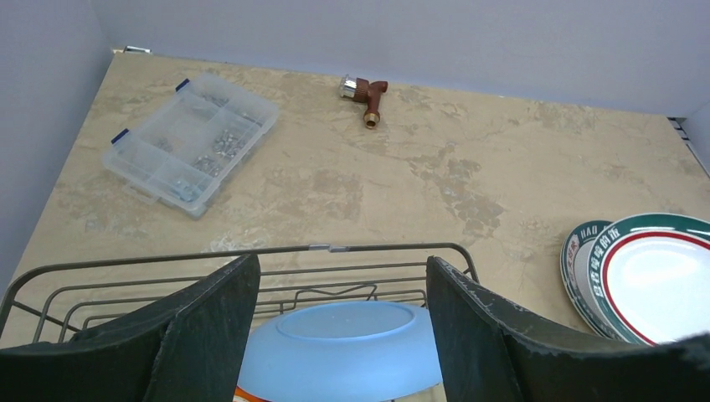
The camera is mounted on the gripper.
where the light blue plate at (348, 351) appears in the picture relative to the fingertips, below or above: Below.
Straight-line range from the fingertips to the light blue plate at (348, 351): 4.8 inches.
